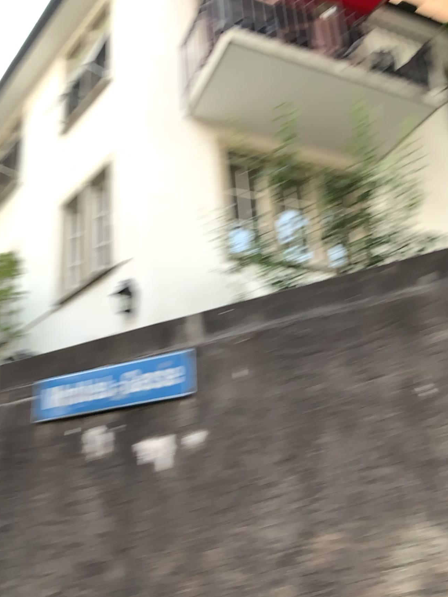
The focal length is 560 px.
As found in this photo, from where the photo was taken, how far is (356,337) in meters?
2.14

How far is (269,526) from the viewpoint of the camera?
2.02 metres

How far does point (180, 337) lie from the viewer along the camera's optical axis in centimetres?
250

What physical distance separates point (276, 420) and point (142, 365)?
695 mm

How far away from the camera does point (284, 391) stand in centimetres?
220

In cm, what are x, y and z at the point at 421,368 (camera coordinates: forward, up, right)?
(200, -25, 71)

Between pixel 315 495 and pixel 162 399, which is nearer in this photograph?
pixel 315 495

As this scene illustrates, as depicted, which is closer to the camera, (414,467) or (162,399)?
(414,467)

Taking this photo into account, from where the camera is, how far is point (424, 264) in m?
2.12

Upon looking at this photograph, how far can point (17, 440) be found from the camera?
273 centimetres

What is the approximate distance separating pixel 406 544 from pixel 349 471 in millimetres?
292

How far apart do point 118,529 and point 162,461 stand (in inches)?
12.9

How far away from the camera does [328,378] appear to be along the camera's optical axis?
214 cm

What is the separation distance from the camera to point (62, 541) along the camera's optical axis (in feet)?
7.84

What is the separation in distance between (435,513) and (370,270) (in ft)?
3.06

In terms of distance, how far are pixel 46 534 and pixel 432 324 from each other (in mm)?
1859

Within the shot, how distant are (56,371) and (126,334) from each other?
0.42m

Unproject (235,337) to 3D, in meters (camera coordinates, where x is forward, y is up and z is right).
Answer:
(2.37, -0.17, 0.05)

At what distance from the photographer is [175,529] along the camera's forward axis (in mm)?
2182

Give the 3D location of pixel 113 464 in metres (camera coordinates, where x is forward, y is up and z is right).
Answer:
(2.42, -0.73, -0.48)
